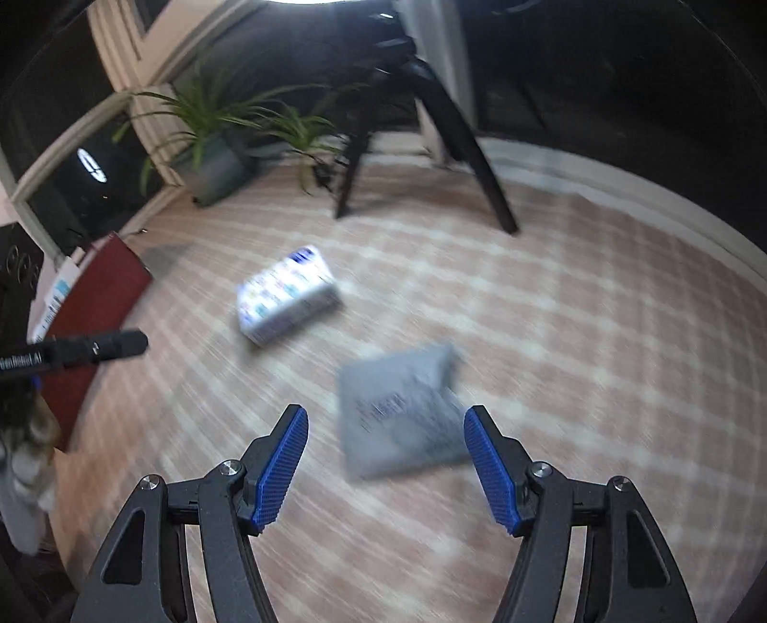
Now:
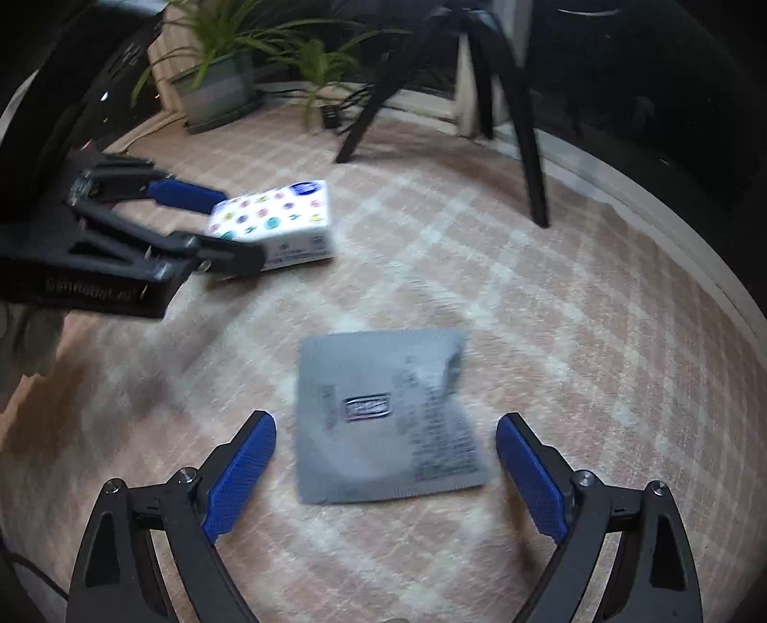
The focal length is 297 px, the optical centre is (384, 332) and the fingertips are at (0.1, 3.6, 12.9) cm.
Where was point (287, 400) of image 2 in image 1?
[331, 412]
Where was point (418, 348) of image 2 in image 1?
[415, 360]
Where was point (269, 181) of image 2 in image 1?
[283, 246]
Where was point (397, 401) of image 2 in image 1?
[407, 399]
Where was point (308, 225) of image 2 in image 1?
[318, 285]
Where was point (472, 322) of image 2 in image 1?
[460, 330]
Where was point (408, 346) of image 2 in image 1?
[407, 360]
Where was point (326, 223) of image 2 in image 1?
[331, 280]
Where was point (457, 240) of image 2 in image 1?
[441, 266]
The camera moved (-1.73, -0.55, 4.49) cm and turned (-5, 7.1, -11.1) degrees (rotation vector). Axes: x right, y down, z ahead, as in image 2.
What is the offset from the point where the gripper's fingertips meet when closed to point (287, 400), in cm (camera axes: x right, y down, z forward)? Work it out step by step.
Match in image 1: (331, 412)
Lens distortion: small
With the camera's turn undone = (331, 412) rotated by (5, -7.1, 11.1) degrees = (281, 372)
Parallax in y = 372 - 400 = -28 px
Pixels from centre = 372 - 332 = 40 px
Depth = (focal length × move down - pixels from centre × move ahead) / parallax = (297 × (-0.55) - 40 × 4.49) / (-28) = (-163.35 - 179.6) / (-28) = -342.95 / (-28) = 12.2 cm
Right of the camera ≈ -4.2 cm
Down from the camera ≈ 2.9 cm
Offset = (right, down, depth) - fingertips = (-4.2, 2.9, 12.2) - (0.1, 3.6, 12.9) = (-4.3, -0.7, -0.7) cm
If I closed now, would that point be between the fingertips? maybe
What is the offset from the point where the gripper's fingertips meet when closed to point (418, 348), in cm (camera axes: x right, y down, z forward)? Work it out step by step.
Match in image 1: (415, 360)
Lens distortion: small
With the camera's turn undone = (415, 360) rotated by (5, -7.1, 11.1) degrees = (375, 336)
Parallax in x = 375 - 418 = -43 px
Pixels from centre = 375 - 384 = -9 px
Depth = (focal length × move right - pixels from centre × move ahead) / parallax = (297 × (-1.73) - (-9) × 4.49) / (-43) = (-513.81 - (-40.41)) / (-43) = -473.4 / (-43) = 11.0 cm
Right of the camera = (x - centre x) × depth / focal length = (418 - 384) × 11.0 / 297 = 1.3 cm
Down from the camera = (y - centre y) × depth / focal length = (348 - 332) × 11.0 / 297 = 0.6 cm
Offset = (right, down, depth) - fingertips = (1.3, 0.6, 11.0) - (0.1, 3.6, 12.9) = (1.2, -3.0, -1.9) cm
If I closed now, would that point be between the fingertips? no
